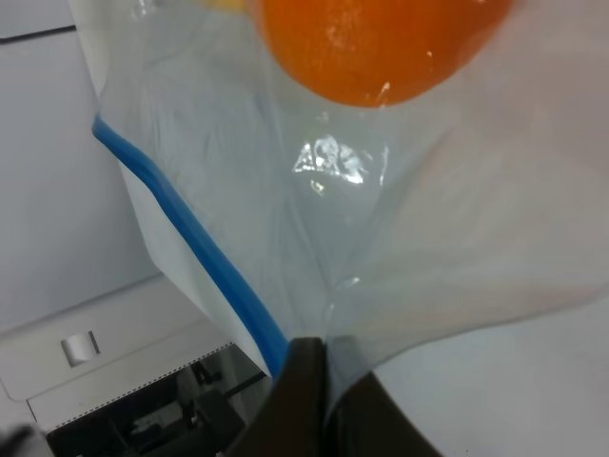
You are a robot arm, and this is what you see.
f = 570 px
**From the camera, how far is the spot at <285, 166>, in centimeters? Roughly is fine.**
~31 centimeters.

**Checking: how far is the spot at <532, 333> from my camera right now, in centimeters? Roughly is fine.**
~20 centimeters.

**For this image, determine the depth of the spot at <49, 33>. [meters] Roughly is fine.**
~0.65 meters.

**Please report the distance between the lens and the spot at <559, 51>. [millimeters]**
~157 millimeters.

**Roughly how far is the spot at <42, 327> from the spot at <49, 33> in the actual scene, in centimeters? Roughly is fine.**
~60 centimeters.

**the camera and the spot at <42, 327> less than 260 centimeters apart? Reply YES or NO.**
YES.

